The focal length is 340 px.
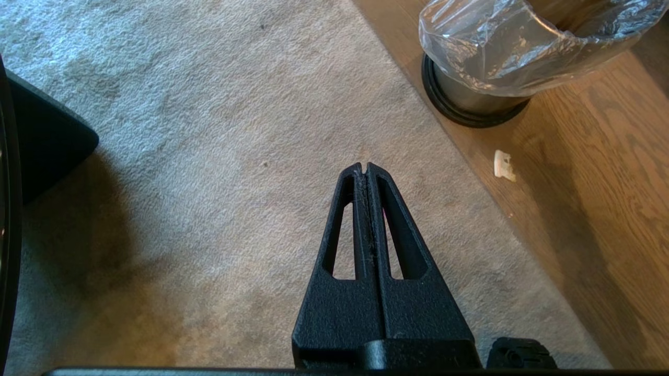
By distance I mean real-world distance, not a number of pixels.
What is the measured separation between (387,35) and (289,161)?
33.8 cm

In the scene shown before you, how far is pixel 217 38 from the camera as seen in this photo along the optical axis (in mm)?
696

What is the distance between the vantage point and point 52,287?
651 mm

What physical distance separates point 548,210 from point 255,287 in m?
0.60

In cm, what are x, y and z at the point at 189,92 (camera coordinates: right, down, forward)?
(-29.0, -20.5, 68.3)

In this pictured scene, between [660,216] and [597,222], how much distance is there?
131 millimetres

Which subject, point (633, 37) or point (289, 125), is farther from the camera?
point (289, 125)

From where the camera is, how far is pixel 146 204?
0.66 meters

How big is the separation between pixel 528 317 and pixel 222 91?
75.3 cm

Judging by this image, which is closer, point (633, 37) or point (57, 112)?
point (633, 37)

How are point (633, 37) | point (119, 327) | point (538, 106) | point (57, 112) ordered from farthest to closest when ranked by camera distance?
point (538, 106), point (119, 327), point (57, 112), point (633, 37)

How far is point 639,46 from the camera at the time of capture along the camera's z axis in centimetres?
71.6

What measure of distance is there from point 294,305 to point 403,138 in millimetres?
391

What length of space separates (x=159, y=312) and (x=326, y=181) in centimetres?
40.5

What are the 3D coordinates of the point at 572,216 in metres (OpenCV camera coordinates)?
(0.481, 0.047, 0.682)

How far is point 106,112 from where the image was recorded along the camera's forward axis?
2.212 feet

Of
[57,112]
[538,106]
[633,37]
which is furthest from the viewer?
[538,106]

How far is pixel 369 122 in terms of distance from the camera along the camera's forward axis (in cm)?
68.9

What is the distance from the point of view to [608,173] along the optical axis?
0.69 metres

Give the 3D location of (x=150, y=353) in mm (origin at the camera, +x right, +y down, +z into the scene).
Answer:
(-346, 302, 640)

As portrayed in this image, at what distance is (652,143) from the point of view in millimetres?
699

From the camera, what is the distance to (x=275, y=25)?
703 mm

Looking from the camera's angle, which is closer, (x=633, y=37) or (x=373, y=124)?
(x=633, y=37)
